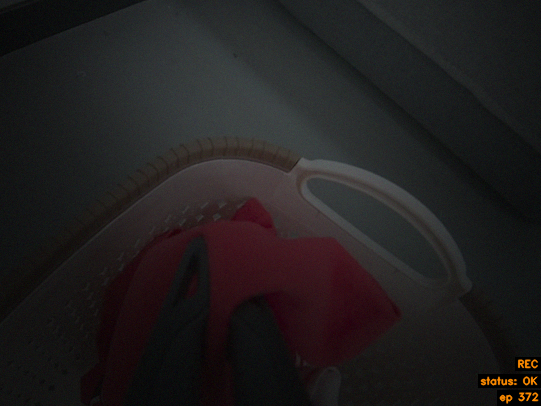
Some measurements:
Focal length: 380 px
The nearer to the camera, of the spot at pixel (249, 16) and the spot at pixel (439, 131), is the spot at pixel (439, 131).
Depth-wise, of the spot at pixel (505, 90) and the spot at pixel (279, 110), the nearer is the spot at pixel (505, 90).
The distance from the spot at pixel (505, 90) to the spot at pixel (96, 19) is 41.0cm.
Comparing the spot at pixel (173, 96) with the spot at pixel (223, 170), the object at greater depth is the spot at pixel (173, 96).
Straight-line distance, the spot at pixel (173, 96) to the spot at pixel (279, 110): 12.4cm.
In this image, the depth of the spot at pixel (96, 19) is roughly 39.7cm.
